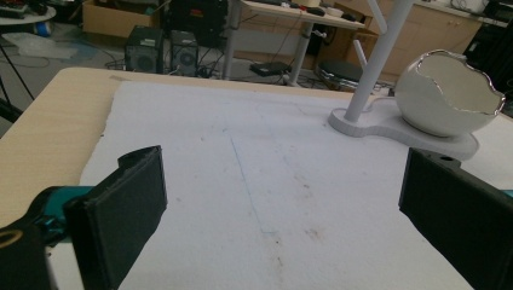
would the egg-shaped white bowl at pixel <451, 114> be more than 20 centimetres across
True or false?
False.

